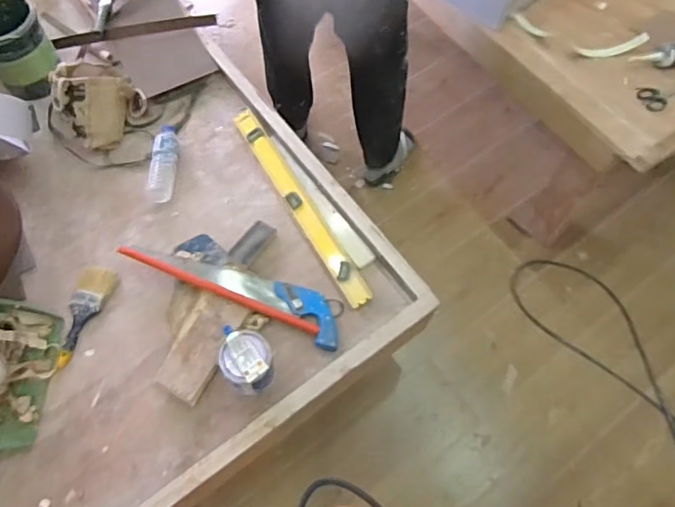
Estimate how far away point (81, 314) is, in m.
1.147
